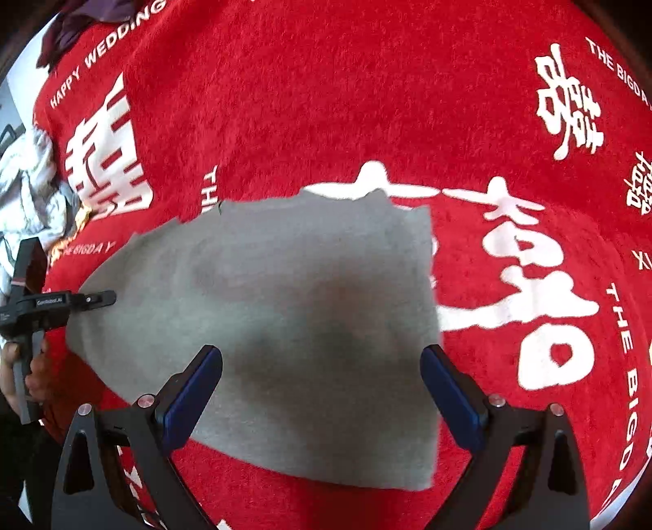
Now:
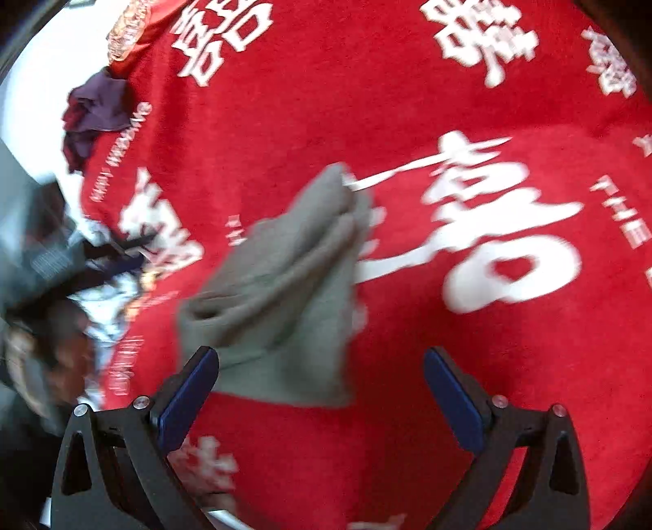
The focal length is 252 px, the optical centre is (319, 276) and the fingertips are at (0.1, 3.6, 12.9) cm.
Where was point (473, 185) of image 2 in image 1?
[525, 250]
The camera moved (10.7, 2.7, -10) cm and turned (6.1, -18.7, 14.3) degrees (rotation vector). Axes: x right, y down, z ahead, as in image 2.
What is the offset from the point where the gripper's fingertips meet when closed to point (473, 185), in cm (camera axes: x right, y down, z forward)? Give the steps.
In image 1: (525, 250)
Lens distortion: too large to triangulate
Depth ≈ 23.4 cm
Right of the camera ≈ 17.6 cm
Down from the camera ≈ -10.4 cm
From the fingertips = (right, down, depth) − fingertips = (17.6, -10.4, 23.4) − (0.1, 3.6, 12.9) = (17.5, -14.0, 10.5) cm
If I closed now, would that point be between the fingertips? no
